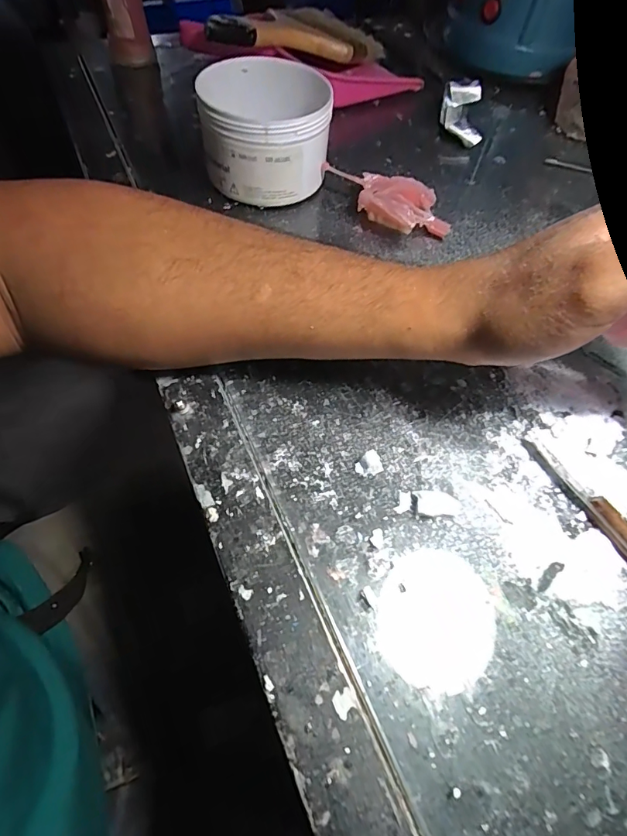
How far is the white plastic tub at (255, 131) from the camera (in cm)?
32.7
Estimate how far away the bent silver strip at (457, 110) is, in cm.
40.3
